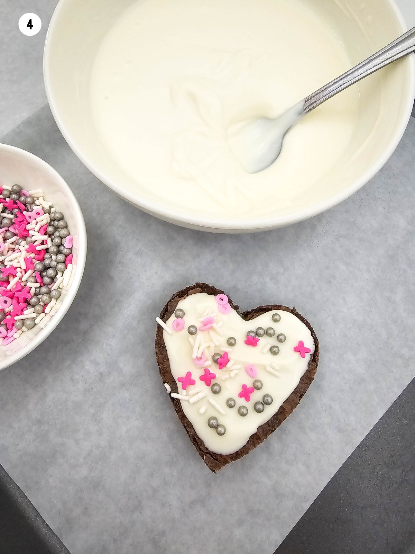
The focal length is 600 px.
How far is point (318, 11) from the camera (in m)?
0.249
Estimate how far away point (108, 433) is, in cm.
26.3
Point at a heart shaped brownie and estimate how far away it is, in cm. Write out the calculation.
Location: (232, 369)
Endpoints: (203, 283), (257, 444)
Span in the image = sqrt((257 - 203)**2 + (444 - 283)**2) = 170 px
Physical span ~ 7.2 cm
Distance = focal length * physical span / span in the image = 600 * 7.2 / 170 = 25.4 cm
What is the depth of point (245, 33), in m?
0.248
